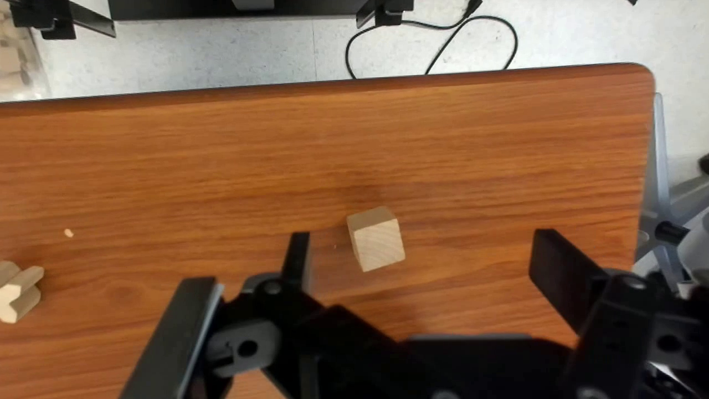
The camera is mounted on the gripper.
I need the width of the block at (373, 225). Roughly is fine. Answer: about 3 centimetres
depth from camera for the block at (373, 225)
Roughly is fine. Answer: about 21 centimetres
